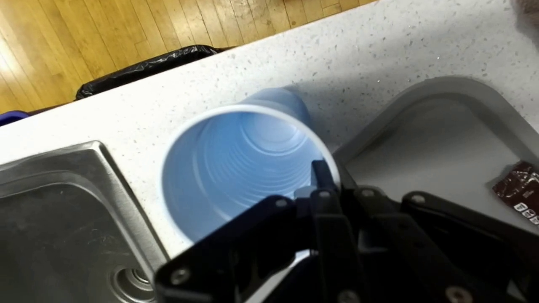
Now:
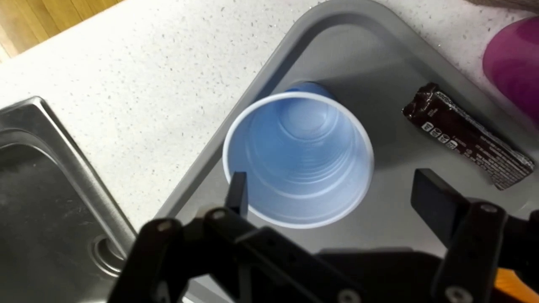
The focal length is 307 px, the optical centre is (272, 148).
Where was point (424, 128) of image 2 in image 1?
[517, 208]
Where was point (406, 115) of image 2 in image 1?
[497, 192]
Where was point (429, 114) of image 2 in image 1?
[524, 195]
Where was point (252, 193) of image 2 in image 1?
hidden
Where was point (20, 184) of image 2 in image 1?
[43, 210]
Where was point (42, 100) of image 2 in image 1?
[101, 145]
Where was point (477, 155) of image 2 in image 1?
out of view
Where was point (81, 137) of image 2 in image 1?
[138, 183]
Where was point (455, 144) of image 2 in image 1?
out of view
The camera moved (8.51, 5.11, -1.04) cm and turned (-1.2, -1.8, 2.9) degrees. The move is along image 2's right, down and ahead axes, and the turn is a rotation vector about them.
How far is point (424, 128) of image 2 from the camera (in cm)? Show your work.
Match in image 1: (517, 208)
Lens distortion: small
With the camera's turn undone = (517, 208) rotated by (1.2, 1.8, -2.9) degrees = (535, 190)
Parallax in x = 535 - 424 = 111 px
Pixels from centre = 535 - 272 = 263 px
Depth = (focal length * move right - pixels from centre * move ahead) / parallax = (307 * 8.51 - 263 * (-1.04)) / 111 = (2612.57 - (-273.52)) / 111 = 2886.09 / 111 = 26.0 cm
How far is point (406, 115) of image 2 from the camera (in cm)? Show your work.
Match in image 1: (497, 192)
Lens distortion: small
With the camera's turn undone = (497, 192) rotated by (1.2, 1.8, -2.9) degrees = (513, 175)
Parallax in x = 513 - 406 = 107 px
Pixels from centre = 513 - 272 = 241 px
Depth = (focal length * move right - pixels from centre * move ahead) / parallax = (307 * 8.51 - 241 * (-1.04)) / 107 = (2612.57 - (-250.64)) / 107 = 2863.21 / 107 = 26.8 cm
